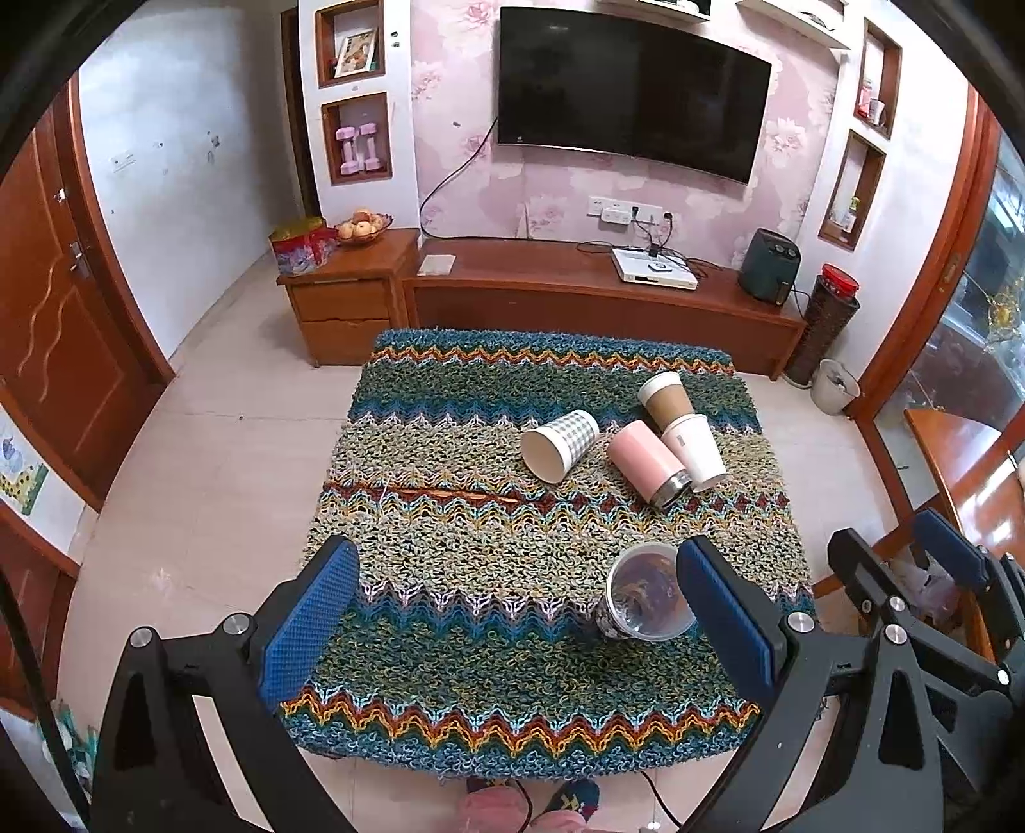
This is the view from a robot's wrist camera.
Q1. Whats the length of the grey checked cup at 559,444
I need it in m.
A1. 0.102 metres

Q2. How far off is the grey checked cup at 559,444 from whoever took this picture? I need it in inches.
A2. 17.7 inches

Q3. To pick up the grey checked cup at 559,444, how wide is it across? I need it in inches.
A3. 2.5 inches

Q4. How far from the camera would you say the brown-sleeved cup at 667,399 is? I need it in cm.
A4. 52.0 centimetres

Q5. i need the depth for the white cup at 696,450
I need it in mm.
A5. 465 millimetres

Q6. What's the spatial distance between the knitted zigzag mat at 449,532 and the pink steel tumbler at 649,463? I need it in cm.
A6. 25.1 centimetres

